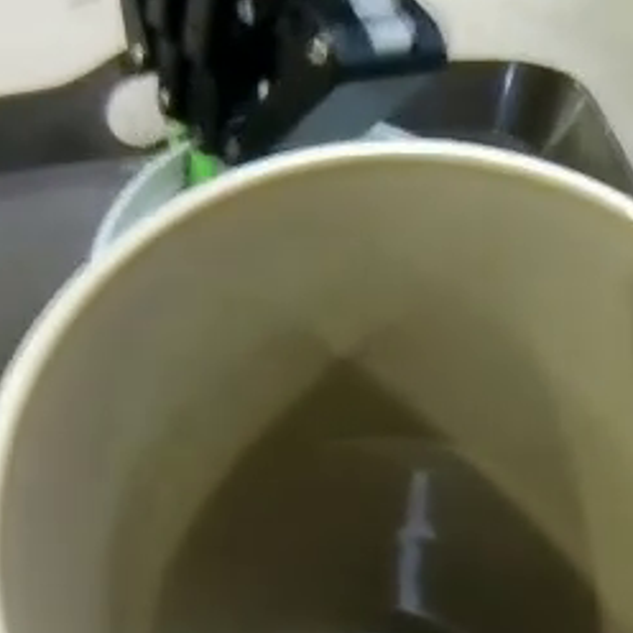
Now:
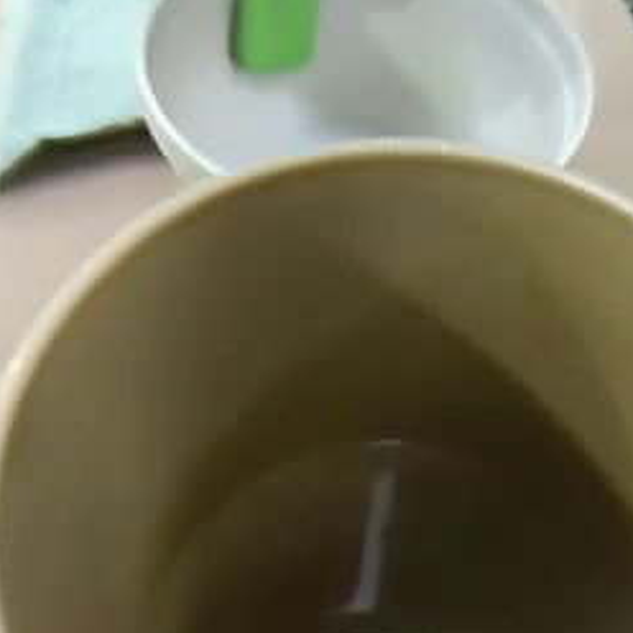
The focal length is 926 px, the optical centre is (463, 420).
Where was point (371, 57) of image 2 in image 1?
out of view
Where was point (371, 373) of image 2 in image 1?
moved
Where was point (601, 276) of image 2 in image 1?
moved
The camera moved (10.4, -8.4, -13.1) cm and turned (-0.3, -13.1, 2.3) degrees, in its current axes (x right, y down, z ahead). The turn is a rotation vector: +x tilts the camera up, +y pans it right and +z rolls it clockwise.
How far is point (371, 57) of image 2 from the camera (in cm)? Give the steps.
Match in image 1: out of view, so can't triangulate
Estimated depth ≈ 25.9 cm
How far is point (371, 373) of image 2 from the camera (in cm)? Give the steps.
Match in image 1: it moved, so can't triangulate
Estimated depth ≈ 13.8 cm
